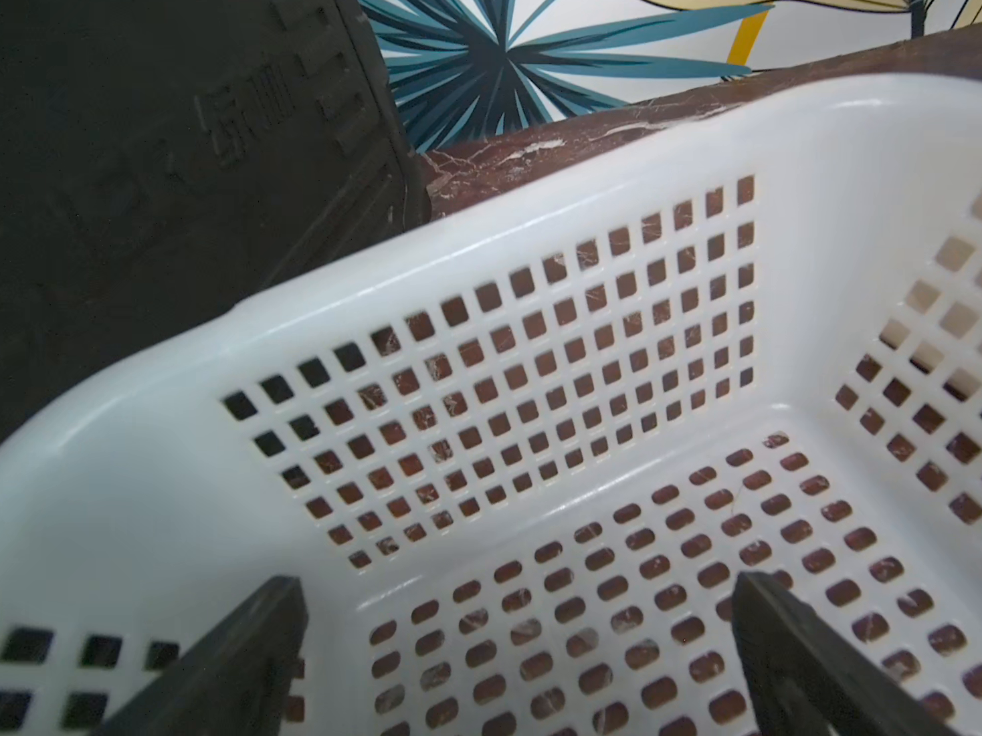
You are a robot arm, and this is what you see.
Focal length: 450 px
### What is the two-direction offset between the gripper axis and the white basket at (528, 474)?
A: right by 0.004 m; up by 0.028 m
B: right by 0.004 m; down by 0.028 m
B: right by 0.004 m; down by 0.028 m

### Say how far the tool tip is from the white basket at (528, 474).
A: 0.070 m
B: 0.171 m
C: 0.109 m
A: 0.070 m

